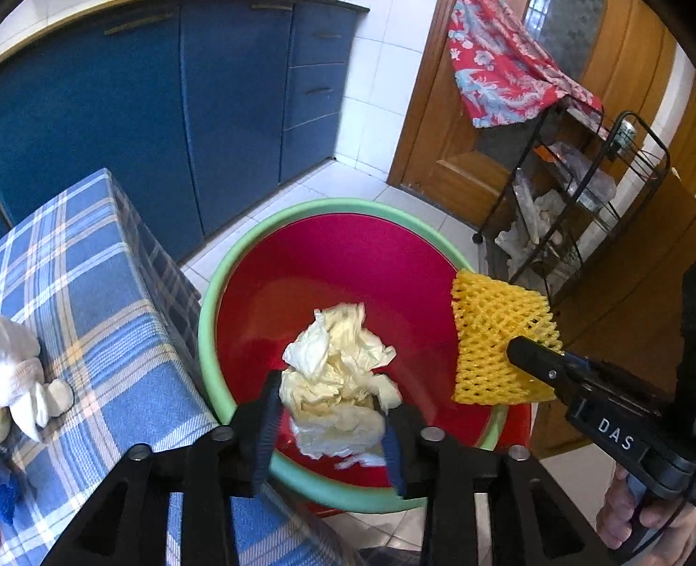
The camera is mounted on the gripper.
Compared with point (241,304), point (526,144) is farther from the lens by 62.6 cm.
Relative to the camera, point (400,151) sits at a depth of 114.6 cm.
As for point (130,251) and point (322,89), the farther away is point (322,89).
Between point (215,161) and point (322,89), the distance is 53.2 cm.
